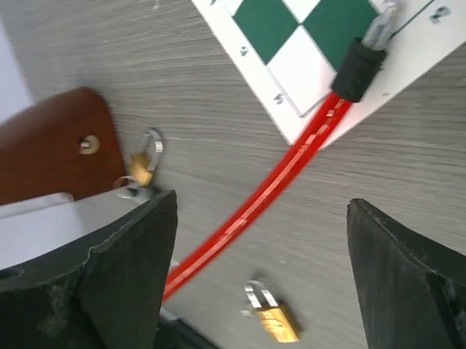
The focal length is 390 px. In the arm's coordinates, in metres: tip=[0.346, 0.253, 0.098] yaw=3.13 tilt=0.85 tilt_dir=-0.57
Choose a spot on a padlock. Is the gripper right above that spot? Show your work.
Padlock: pixel (273, 314)
Where the gripper would land: (371, 139)
Error right in the image ≈ -0.063 m
Error up in the image ≈ -0.174 m
Image right, in the arm's axes = (cos(yaw), sin(yaw)) = (cos(3.13), sin(3.13)) = (-1.000, 0.012)
Image up, in the arm's axes = (-sin(yaw), cos(yaw)) = (-0.012, -1.000)
Move = error right × image right + error up × image up = -0.063 × (-1.000, 0.012) + (-0.174) × (-0.012, -1.000) = (0.065, 0.173) m
New position = tip + move = (0.346, 0.253) + (0.065, 0.173) = (0.411, 0.426) m
Length of the move = √(0.065² + 0.173²) = 0.185 m
Lined up (within 0.02 m)? 0.185 ≥ 0.02, so no
